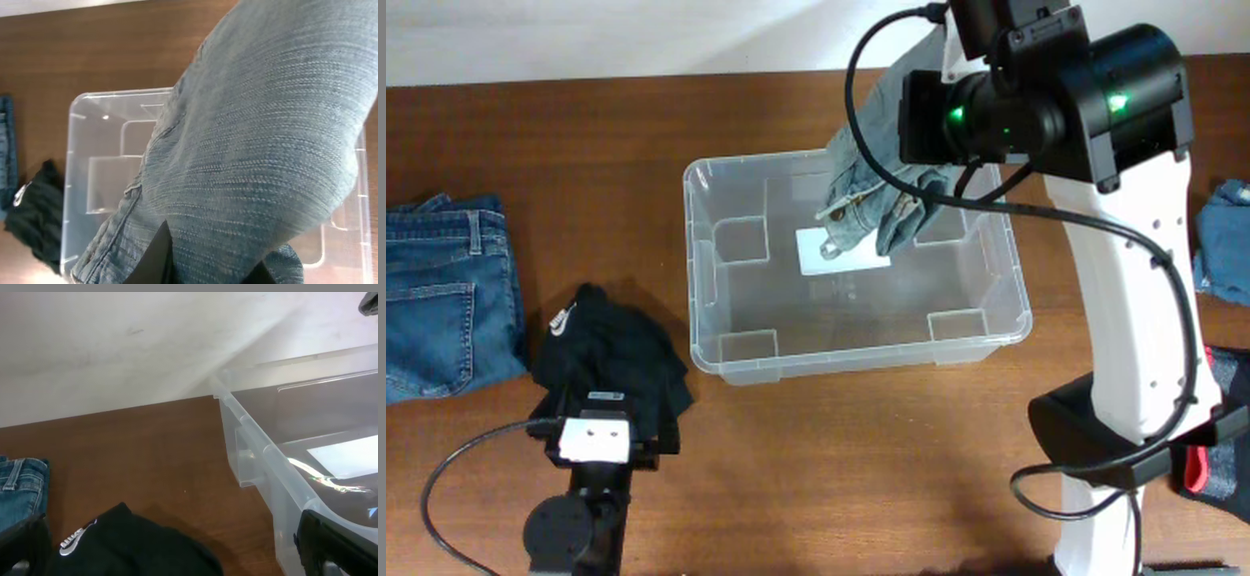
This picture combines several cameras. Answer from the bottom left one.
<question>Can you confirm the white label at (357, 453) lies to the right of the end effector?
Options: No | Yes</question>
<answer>Yes</answer>
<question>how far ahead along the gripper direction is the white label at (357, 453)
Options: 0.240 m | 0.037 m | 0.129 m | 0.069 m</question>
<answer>0.240 m</answer>
